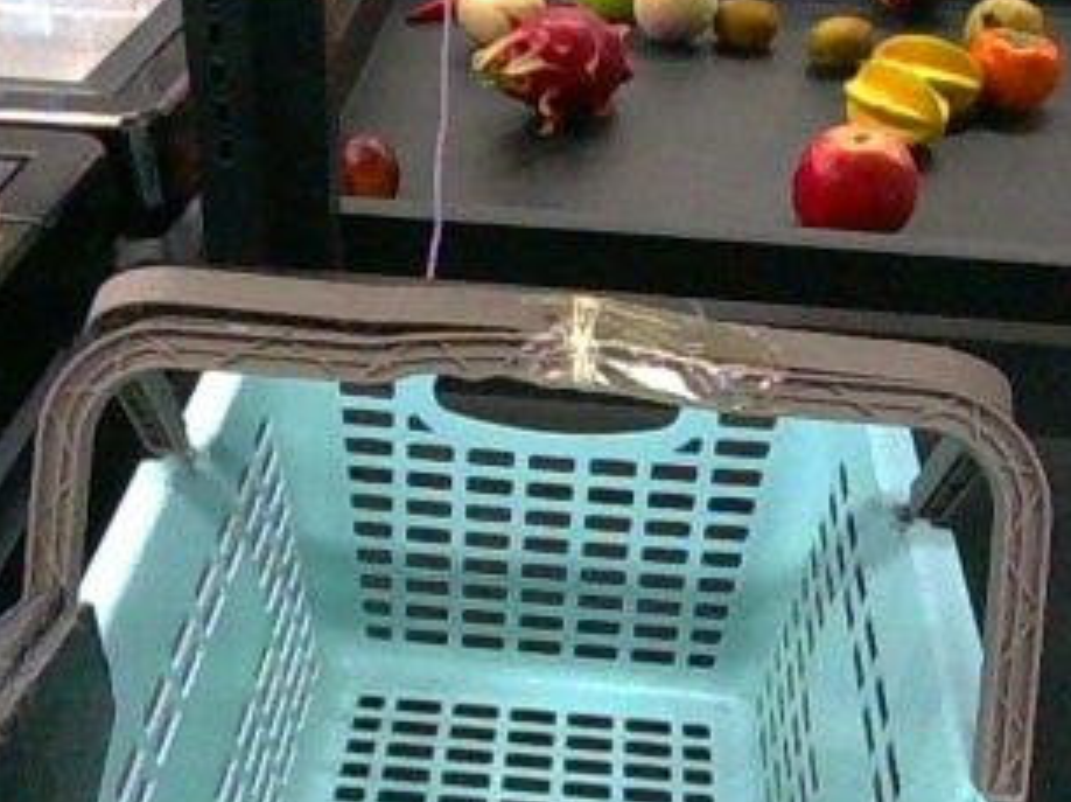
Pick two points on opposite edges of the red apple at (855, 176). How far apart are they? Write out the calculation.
Real span: about 9.4 cm
Edges: (796, 173), (918, 181)
Span in the image = sqrt((918 - 796)^2 + (181 - 173)^2) = 122 px
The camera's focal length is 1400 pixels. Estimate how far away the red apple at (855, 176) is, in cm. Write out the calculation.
Distance = focal length * real span / span in the image = 1400 * 9.4 / 122 = 107.9 cm
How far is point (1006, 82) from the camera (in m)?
1.32
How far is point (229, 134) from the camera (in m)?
0.88
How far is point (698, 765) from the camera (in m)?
0.66
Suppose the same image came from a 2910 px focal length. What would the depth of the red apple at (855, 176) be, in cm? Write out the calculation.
Distance = focal length * real span / span in the image = 2910 * 9.4 / 122 = 224.2 cm
